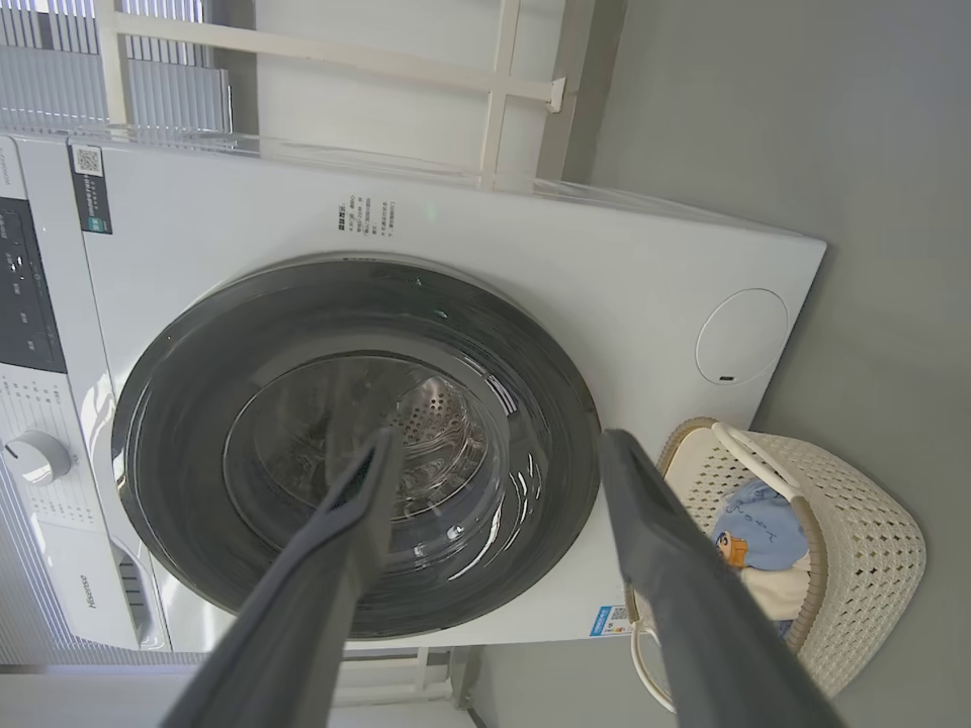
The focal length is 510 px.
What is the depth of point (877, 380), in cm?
44.2
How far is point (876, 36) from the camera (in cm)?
45.0
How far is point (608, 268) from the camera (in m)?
0.460
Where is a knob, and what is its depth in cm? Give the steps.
Position in the image: (35, 456)
Edges: (22, 434), (52, 482)
Span in the image = √((52 − 22)² + (482 − 434)²) = 57 px
Physical span ≈ 5.4 cm
Distance from the camera = focal length × physical span / span in the image = 510 × 5.4 / 57 = 48.3 cm
